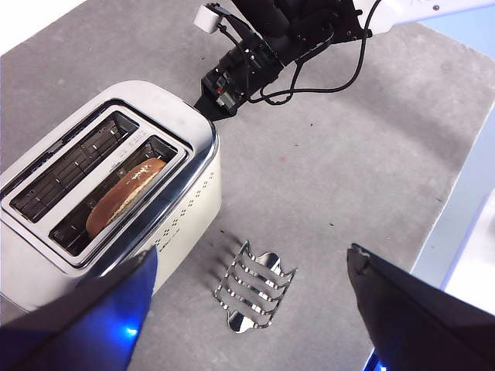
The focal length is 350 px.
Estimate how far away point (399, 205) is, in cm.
55.2
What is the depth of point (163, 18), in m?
0.721
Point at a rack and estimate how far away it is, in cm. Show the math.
Pixel: (254, 284)
Edges: (230, 328), (274, 253)
Span in pixels = √((274 - 230)² + (328 - 253)²) = 87 px
True span ≈ 11.6 cm
Depth = focal length × true span / span in pixels = 350 × 11.6 / 87 = 46.7 cm
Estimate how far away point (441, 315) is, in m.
0.081
